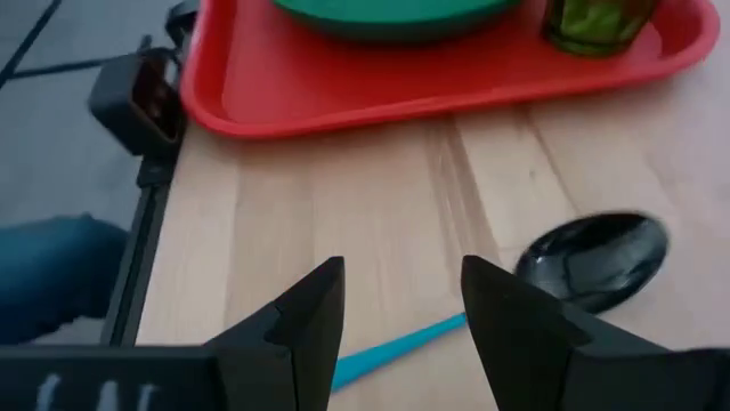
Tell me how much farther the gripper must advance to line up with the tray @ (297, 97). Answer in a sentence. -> To be level with the tray @ (297, 97), the gripper must still advance 17.7 centimetres.
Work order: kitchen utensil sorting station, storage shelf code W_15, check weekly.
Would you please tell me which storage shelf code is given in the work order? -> The storage shelf code given is W_15.
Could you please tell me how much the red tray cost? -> I'm afraid the photo doesn't show what the tray cost, so I can't tell.
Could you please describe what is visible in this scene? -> A light wooden surface holds a spoon with a black bowl and a blue handle, which lies near the dark jaws of a gripper. Behind it is a red tray with a green rounded item and a green see-through container on it. At the left there is a grey floor, some dark equipment at the table's edge and something dark blue.
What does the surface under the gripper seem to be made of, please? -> It seems to be made of light-coloured wood.
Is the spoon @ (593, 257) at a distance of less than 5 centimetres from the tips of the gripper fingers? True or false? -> False.
